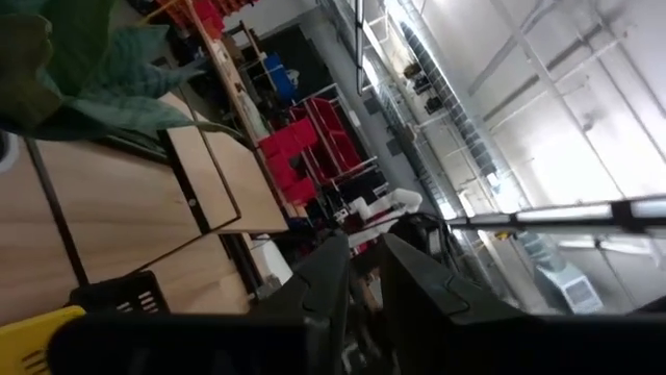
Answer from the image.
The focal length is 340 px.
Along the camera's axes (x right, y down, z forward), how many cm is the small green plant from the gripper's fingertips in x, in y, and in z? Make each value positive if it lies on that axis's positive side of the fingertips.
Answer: (-17.7, -10.8, 9.3)
